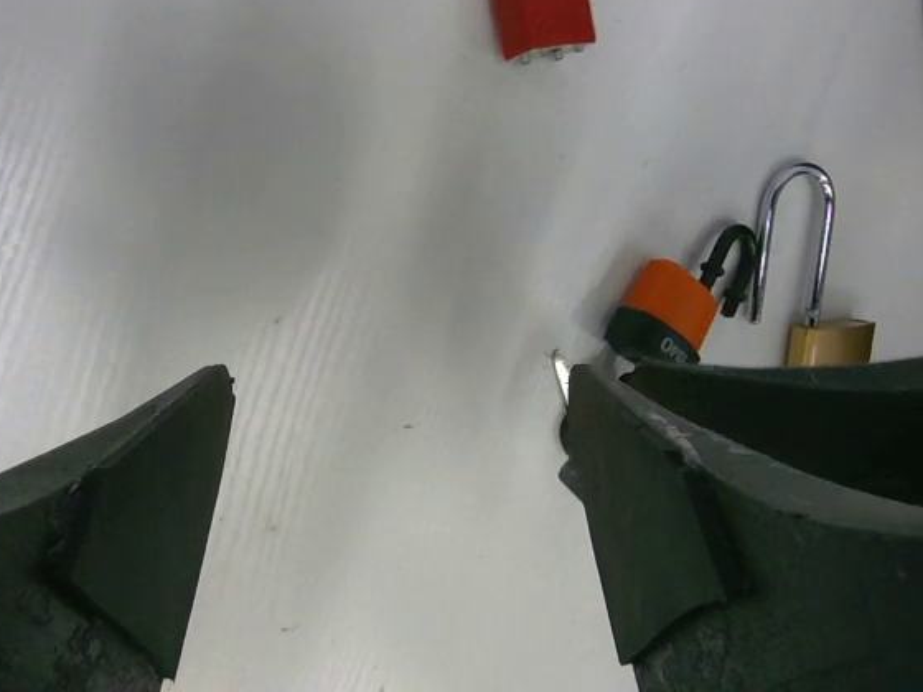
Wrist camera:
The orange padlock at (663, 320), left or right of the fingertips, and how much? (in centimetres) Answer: Right by 10.9 centimetres
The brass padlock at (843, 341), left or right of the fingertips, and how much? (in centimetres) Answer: Right by 23.0 centimetres
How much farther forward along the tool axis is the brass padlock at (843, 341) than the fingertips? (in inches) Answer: Roughly 4.3 inches
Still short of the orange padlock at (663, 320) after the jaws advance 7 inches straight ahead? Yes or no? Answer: No
